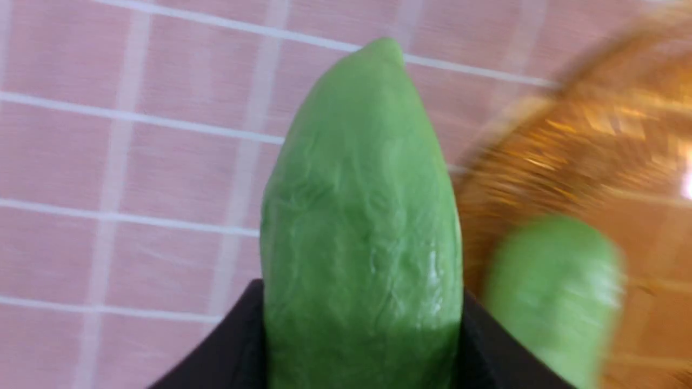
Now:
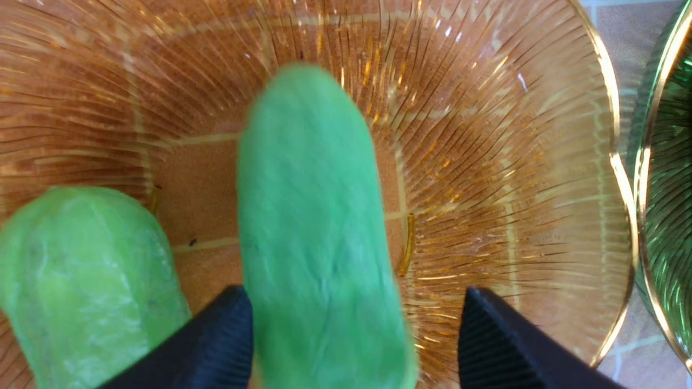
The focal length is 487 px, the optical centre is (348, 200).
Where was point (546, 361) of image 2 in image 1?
on the gripper
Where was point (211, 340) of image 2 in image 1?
on the gripper
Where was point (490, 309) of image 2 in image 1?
on the gripper
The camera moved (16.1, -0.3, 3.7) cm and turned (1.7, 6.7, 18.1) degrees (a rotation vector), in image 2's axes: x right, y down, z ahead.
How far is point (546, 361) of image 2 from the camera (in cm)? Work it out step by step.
Same point in image 1: it moves with the camera, so can't triangulate
Estimated depth ≈ 8.2 cm
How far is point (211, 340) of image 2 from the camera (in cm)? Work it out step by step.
Same point in image 1: it moves with the camera, so can't triangulate
Estimated depth ≈ 8.8 cm
